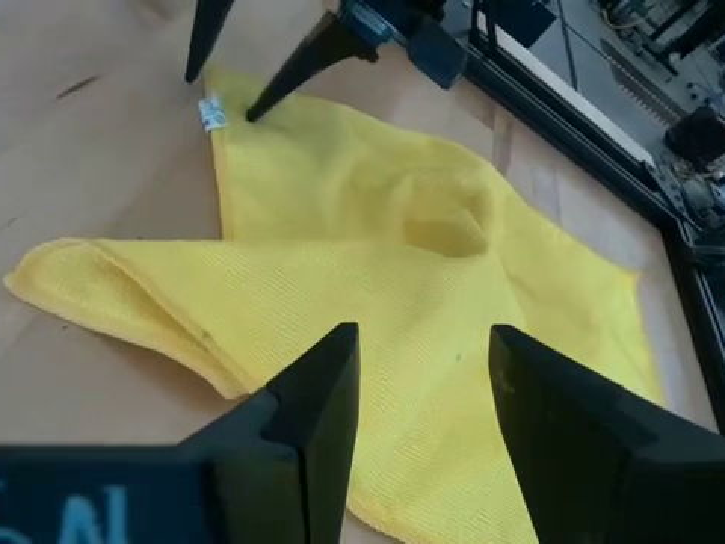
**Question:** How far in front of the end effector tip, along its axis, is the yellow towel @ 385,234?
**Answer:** 17.7 cm or so.

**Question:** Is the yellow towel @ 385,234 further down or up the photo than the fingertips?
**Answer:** In the photo, the yellow towel @ 385,234 appears further up.

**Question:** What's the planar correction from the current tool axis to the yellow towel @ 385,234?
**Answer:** The gripper should go 0.2 cm to the left and 2.4 cm down.

